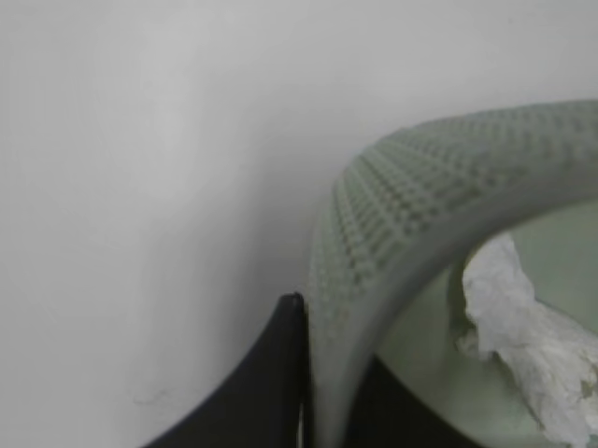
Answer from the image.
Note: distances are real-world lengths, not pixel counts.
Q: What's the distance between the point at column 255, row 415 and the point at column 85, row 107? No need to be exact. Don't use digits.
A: seventeen centimetres
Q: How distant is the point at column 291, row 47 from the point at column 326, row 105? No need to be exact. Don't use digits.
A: three centimetres
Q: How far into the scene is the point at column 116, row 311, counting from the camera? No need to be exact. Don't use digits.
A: twenty-two centimetres
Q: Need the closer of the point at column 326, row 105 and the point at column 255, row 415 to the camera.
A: the point at column 255, row 415
